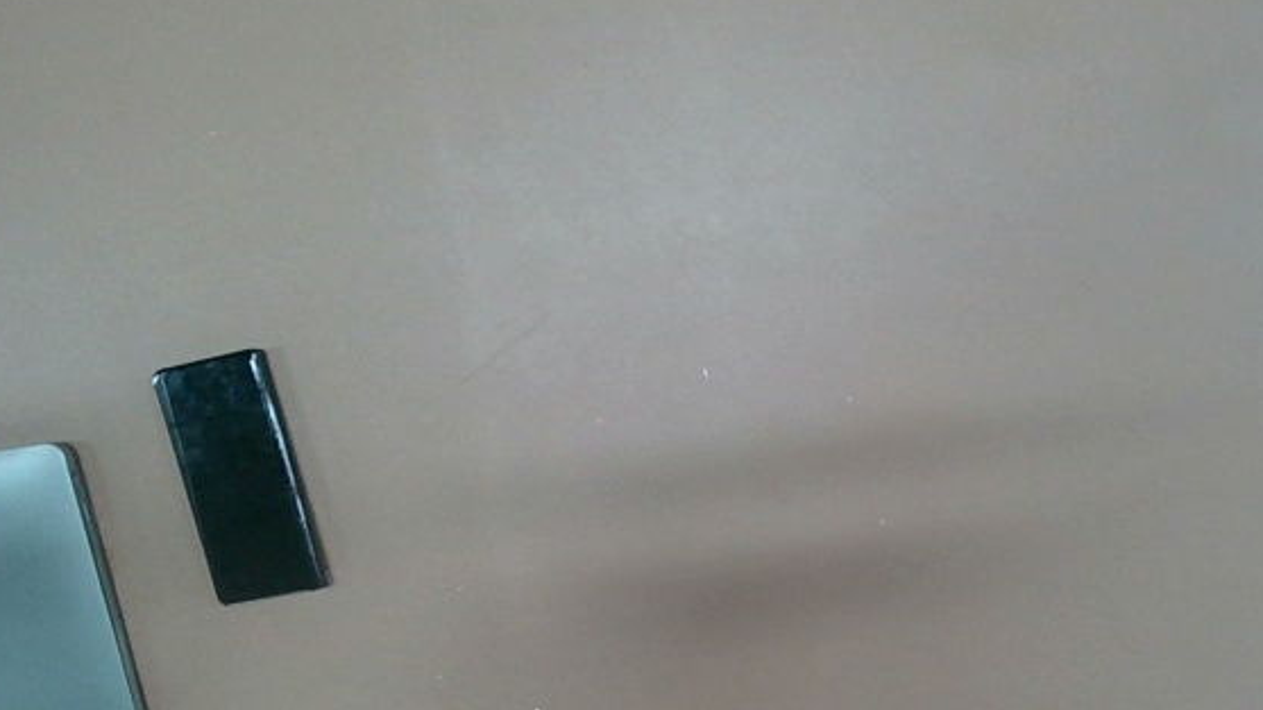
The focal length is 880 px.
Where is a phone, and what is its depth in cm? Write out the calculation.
Pixel: (239, 479)
Endpoints: (206, 358), (277, 595)
Size in pixels = sqrt((277 - 206)^2 + (595 - 358)^2) = 247 px
True size ≈ 15.7 cm
Distance from the camera = focal length * true size / size in pixels = 880 * 15.7 / 247 = 55.9 cm
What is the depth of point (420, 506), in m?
0.56
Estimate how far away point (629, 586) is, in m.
0.56
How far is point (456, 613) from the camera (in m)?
0.57
